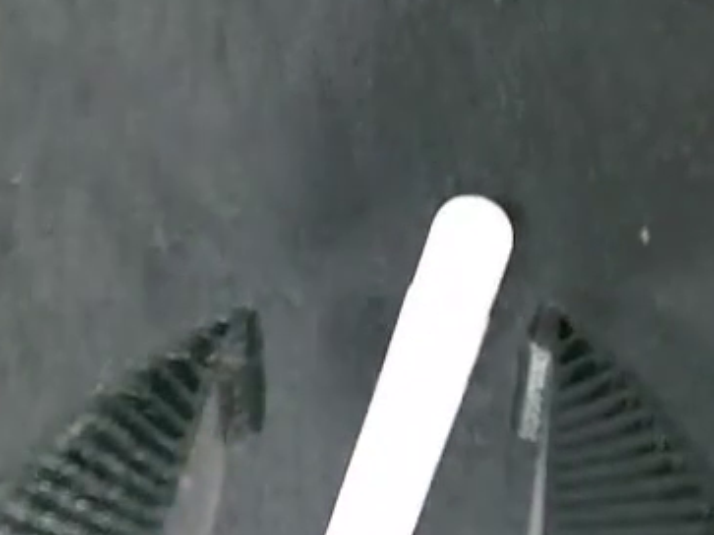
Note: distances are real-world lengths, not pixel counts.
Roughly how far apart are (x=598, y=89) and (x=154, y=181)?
65 mm

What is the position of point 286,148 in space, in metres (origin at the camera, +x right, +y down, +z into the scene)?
(-0.010, -0.017, 0.127)

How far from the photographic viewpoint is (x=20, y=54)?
126mm

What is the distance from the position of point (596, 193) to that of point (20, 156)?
0.277ft

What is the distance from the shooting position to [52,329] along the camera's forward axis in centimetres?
14.0

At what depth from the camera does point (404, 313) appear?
0.429ft

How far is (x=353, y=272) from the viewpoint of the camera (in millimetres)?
132

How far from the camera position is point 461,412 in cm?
13.8

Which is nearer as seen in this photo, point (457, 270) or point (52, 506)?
point (52, 506)

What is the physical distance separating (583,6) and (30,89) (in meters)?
0.08

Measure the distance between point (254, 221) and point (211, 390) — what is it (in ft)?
0.10

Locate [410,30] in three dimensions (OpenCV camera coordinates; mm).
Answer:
(7, -32, 120)

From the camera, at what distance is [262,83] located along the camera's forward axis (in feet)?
0.41

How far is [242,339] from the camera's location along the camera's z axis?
121mm

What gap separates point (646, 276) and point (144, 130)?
75 millimetres

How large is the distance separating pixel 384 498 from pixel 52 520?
58 millimetres

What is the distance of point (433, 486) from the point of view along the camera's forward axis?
14.3 centimetres

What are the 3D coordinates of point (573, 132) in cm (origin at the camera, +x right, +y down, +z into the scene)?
(3.0, -1.9, 12.2)

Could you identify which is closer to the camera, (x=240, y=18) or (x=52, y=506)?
(x=52, y=506)

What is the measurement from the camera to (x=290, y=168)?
0.13 meters
